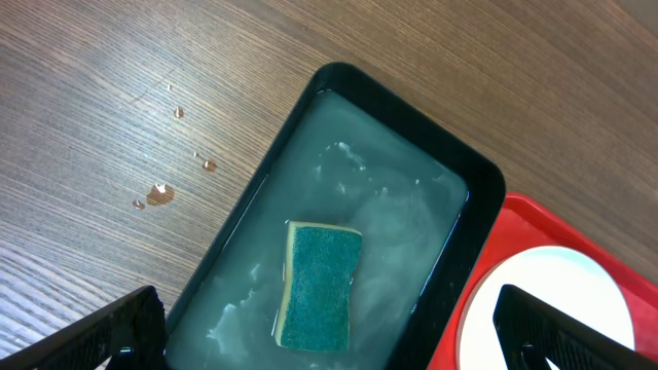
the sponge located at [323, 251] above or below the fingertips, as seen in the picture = above
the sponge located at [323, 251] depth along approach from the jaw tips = 13 cm
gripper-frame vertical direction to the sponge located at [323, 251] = down
